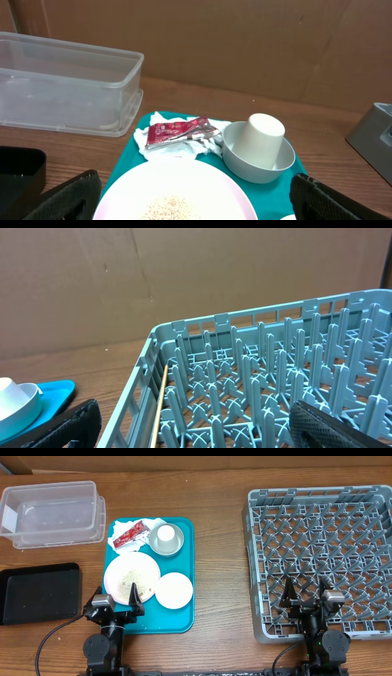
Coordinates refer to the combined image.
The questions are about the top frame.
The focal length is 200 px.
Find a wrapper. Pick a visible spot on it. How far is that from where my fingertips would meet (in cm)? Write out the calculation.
Where the fingertips would meet: pixel (194, 180), depth ≈ 9.5 cm
Wrapper: pixel (178, 129), depth ≈ 33.6 cm
Forward = object depth - fingertip depth = 33.6 - 9.5 = 24.1 cm
Right of the fingertips ≈ -3.0 cm
Down from the fingertips ≈ -0.1 cm
Total distance = √(forward² + right² + down²) = √(24.1² + (-3.0)² + (-0.1)²) = 24.3 cm
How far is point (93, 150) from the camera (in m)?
0.32
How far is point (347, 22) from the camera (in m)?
0.51
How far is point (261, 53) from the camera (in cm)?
56.1
